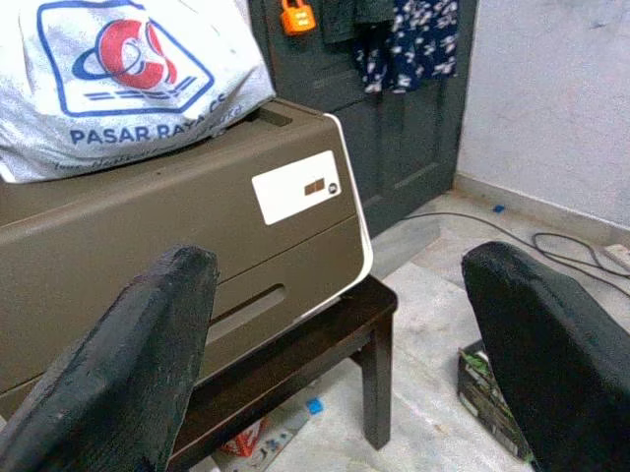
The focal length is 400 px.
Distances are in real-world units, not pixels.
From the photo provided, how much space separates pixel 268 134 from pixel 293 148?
1.20 inches

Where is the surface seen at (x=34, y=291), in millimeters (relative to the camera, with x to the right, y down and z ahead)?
(-210, 42, 298)

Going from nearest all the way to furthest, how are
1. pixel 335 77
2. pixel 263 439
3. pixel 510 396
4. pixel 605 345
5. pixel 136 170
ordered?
pixel 605 345 < pixel 510 396 < pixel 136 170 < pixel 263 439 < pixel 335 77

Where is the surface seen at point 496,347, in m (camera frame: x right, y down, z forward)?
(0.039, 0.025, 0.087)

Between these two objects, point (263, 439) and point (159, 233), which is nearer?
point (159, 233)

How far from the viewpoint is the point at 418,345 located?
99.5cm

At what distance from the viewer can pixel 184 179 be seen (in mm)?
351

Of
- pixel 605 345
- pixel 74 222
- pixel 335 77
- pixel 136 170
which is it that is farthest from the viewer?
pixel 335 77

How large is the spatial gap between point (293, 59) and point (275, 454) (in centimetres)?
86.5

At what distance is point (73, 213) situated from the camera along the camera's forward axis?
1.013ft

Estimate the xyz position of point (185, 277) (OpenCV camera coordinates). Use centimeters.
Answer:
(-2.6, 0.9, 8.0)

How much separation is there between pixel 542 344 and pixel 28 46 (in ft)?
1.44

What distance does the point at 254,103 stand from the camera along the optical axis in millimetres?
493

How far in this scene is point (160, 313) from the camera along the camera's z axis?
0.07 metres

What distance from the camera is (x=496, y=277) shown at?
0.281 feet

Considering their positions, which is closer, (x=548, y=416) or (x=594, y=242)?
(x=548, y=416)

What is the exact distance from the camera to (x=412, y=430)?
33.01 inches

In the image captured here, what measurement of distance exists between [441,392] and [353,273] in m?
0.55

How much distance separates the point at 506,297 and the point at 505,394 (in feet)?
0.07

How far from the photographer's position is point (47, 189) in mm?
373

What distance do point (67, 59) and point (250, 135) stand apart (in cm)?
18.1

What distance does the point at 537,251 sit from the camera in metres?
1.21

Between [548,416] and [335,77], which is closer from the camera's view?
[548,416]
